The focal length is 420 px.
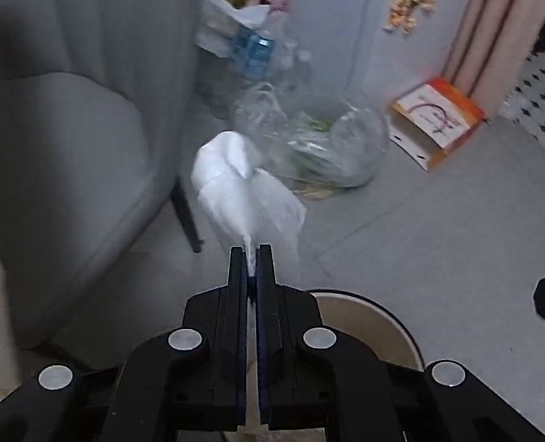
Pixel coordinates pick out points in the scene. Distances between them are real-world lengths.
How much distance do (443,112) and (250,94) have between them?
0.59m

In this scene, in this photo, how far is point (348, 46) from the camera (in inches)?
36.95

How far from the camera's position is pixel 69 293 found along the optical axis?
1.454 ft

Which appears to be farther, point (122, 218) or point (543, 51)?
point (543, 51)

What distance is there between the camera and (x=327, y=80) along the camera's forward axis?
1.07 meters

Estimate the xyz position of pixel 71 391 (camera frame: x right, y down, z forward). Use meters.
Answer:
(-0.035, 0.032, 0.064)

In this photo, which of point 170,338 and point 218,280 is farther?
point 218,280

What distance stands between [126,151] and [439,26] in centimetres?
91.7

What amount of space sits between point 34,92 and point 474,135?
4.095ft

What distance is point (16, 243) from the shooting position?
1.480 ft

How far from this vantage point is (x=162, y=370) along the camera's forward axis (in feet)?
0.24

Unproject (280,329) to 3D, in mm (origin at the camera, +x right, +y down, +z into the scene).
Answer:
(2, 24, 90)

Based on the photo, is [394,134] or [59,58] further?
[394,134]

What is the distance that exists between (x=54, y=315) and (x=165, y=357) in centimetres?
43.6

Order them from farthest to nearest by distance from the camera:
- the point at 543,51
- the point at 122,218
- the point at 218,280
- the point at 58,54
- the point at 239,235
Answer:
the point at 543,51, the point at 218,280, the point at 58,54, the point at 122,218, the point at 239,235

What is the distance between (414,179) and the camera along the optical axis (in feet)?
3.66

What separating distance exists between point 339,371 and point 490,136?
55.27 inches

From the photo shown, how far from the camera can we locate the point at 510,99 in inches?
53.64

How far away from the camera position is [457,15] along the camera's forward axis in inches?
40.05

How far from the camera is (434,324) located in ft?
2.96

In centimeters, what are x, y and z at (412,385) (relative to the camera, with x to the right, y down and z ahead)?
(2.9, 3.5, 7.8)

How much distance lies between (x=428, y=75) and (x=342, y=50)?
0.38 m

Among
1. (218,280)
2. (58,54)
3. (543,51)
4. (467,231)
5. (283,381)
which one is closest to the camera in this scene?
(283,381)
